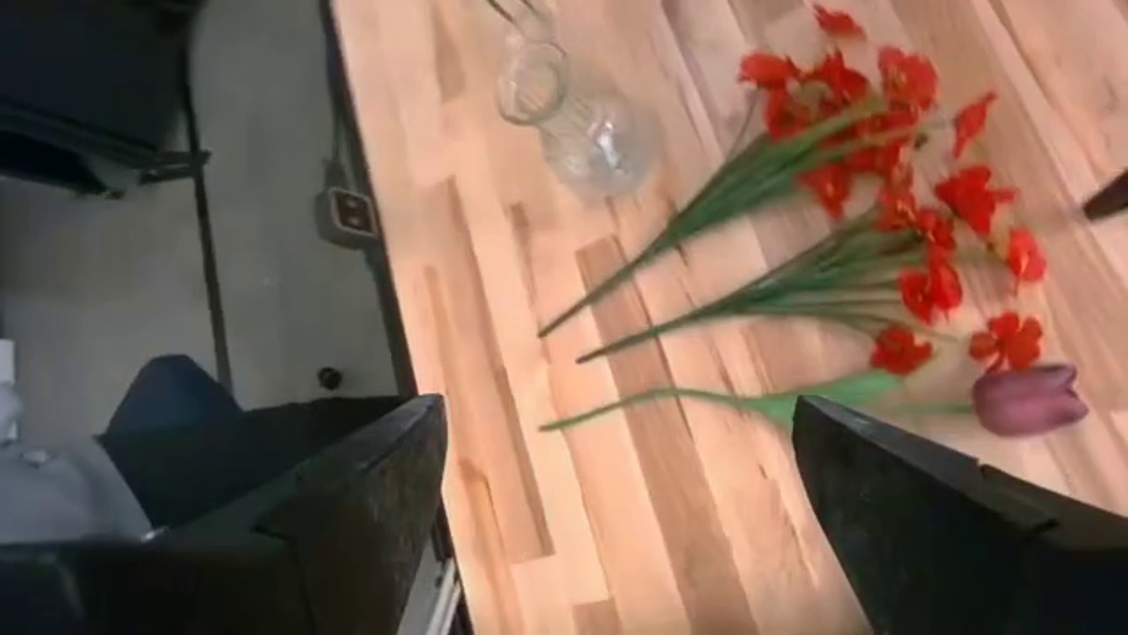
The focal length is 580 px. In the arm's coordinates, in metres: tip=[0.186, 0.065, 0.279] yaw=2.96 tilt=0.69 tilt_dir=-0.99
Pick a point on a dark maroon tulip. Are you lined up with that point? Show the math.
Dark maroon tulip: at (1028, 403)
Going straight down, the gripper lands at: (824, 398)
Offset right in the image ≈ 0.103 m
Offset up in the image ≈ -0.001 m
Image right, in the arm's axes = (cos(yaw), sin(yaw)) = (cos(2.96), sin(2.96)) = (-0.984, 0.181)
Image up, in the arm's axes = (-sin(yaw), cos(yaw)) = (-0.181, -0.984)
Move = offset right × image right + offset up × image up = 0.103 × (-0.984, 0.181) + (-0.001) × (-0.181, -0.984) = (-0.101, 0.020) m
New position = tip + move = (0.186, 0.065) + (-0.101, 0.020) = (0.085, 0.085) m
Distance to move = √((-0.101)² + 0.020²) = 0.103 m
Lined up (within 0.02 m)? 0.103 ≥ 0.02, so no
